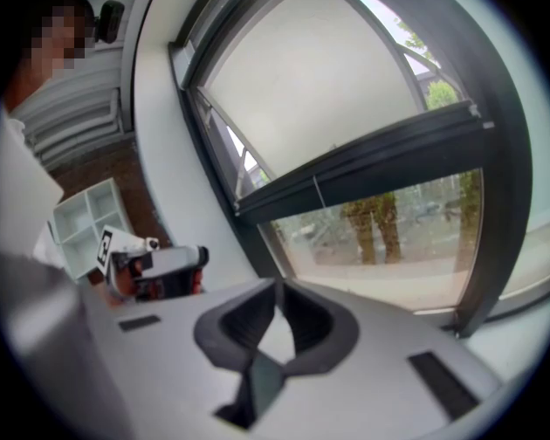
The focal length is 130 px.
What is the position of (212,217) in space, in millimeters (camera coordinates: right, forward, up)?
(-285, 568, 9)

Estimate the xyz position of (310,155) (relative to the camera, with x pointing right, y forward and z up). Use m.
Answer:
(0.173, 0.590, 0.314)

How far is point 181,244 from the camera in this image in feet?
1.476

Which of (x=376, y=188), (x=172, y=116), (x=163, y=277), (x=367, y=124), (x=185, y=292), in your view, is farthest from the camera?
(x=172, y=116)

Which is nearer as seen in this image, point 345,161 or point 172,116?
point 345,161

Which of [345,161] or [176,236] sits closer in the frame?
[345,161]

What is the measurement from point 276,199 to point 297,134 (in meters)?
0.372

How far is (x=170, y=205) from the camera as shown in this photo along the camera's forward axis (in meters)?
0.445

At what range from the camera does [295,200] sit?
0.377 metres

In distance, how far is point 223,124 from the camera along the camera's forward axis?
616 millimetres

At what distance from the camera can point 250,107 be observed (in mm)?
527

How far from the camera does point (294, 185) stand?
0.352m

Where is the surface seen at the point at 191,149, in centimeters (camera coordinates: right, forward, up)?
(-41.0, 53.3, 34.1)

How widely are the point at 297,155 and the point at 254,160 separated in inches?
9.70

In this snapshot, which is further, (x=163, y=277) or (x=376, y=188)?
(x=376, y=188)

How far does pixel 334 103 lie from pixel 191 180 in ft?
2.247

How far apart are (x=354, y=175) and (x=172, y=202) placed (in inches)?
24.46

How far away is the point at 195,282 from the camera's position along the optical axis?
15.1cm

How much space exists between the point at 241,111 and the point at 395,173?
730 mm

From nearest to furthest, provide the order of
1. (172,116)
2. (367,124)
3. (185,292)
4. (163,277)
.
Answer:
1. (163,277)
2. (185,292)
3. (367,124)
4. (172,116)

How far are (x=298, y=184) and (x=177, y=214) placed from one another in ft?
1.559

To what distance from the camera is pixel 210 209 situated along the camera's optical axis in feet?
1.863

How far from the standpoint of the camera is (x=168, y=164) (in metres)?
0.452
